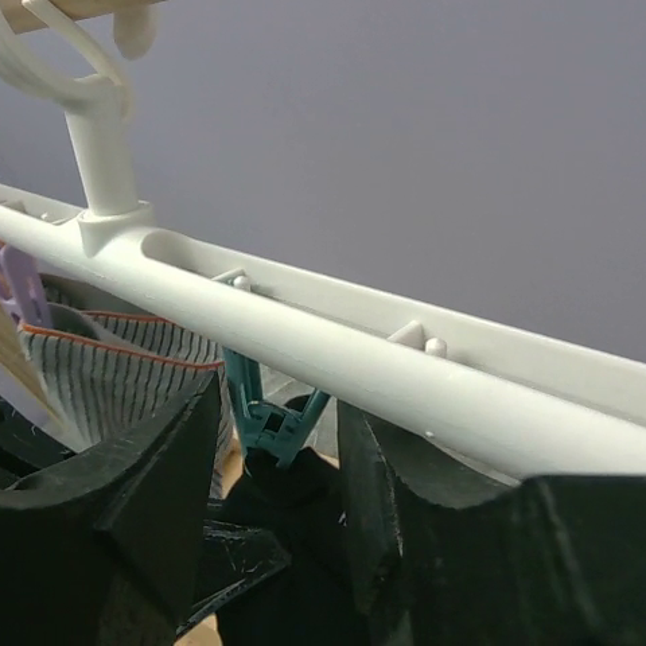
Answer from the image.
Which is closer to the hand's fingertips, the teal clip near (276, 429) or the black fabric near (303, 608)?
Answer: the teal clip
